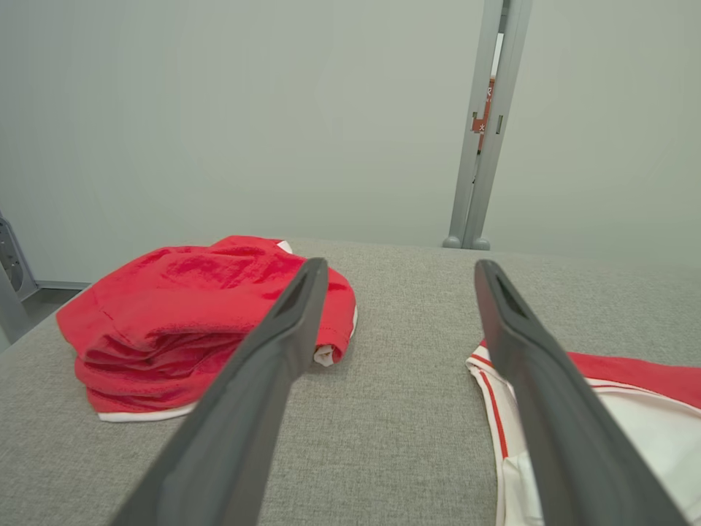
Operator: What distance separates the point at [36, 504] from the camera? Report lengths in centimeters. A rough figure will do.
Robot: 20
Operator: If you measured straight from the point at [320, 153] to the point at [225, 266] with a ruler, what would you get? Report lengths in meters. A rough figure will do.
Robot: 0.45
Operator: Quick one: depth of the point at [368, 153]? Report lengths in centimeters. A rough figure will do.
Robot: 70
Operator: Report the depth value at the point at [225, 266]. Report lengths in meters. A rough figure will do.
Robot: 0.32
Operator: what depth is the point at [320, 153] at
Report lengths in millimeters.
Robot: 704
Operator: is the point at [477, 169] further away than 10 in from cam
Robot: yes
